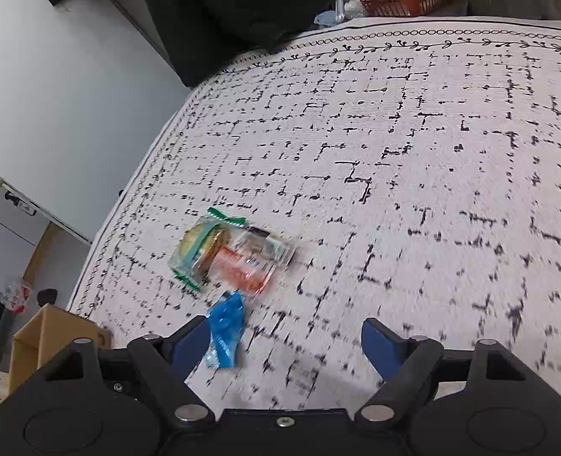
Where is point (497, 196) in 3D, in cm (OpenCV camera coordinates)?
(14.9, -2.3, 18.0)

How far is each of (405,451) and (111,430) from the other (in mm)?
54

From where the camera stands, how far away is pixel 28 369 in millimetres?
320

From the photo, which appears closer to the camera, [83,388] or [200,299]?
[83,388]

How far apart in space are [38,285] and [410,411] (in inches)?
100.98

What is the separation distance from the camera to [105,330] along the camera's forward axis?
34.8 centimetres

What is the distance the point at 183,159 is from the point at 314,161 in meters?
0.232

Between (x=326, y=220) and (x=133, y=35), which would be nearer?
(x=326, y=220)

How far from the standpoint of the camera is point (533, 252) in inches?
5.94

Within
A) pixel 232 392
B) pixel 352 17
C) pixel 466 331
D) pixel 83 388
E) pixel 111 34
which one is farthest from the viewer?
pixel 111 34

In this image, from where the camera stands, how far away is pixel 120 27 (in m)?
1.171

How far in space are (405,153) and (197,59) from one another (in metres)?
0.447

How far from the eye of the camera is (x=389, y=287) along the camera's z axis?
0.195 meters

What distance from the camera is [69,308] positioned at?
434 millimetres

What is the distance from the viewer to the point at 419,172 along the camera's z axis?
0.227m

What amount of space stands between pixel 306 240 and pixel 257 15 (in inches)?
15.87

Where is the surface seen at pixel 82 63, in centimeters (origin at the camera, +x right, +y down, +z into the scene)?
(-89.5, -75.7, 108.9)

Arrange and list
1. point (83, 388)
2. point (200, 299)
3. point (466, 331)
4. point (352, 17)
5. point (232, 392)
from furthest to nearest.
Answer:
point (352, 17) → point (200, 299) → point (232, 392) → point (466, 331) → point (83, 388)

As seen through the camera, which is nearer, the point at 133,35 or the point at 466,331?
the point at 466,331

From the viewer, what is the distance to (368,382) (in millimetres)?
169

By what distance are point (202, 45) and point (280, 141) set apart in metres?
0.303

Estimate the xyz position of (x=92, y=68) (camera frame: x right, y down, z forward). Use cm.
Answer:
(-85.9, -74.5, 113.3)

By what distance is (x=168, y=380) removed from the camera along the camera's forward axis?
2.61 inches
